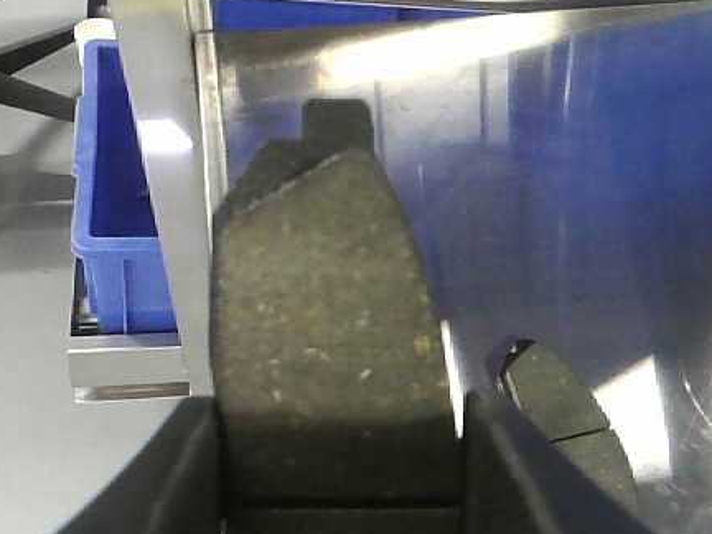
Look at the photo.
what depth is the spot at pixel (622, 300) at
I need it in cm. 40.4
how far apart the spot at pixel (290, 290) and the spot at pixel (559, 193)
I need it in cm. 36.4
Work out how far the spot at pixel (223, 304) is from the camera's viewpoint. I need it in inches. 4.3
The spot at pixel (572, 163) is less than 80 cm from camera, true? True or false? True.
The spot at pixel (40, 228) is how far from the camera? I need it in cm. 141.9
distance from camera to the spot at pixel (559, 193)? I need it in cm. 45.3
